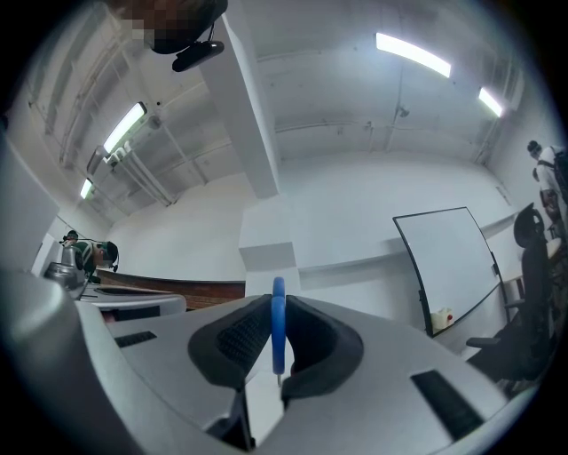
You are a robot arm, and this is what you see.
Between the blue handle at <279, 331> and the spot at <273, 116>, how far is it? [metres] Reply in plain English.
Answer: The real-world distance between the spot at <273, 116> and the blue handle at <279, 331> is approximately 2.15 m.
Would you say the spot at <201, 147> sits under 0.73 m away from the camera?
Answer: No
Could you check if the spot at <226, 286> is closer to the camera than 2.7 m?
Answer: Yes
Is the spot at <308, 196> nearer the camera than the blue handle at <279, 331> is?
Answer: No
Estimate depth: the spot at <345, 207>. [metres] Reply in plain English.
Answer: The distance from the camera to the spot at <345, 207> is 1.22 m.
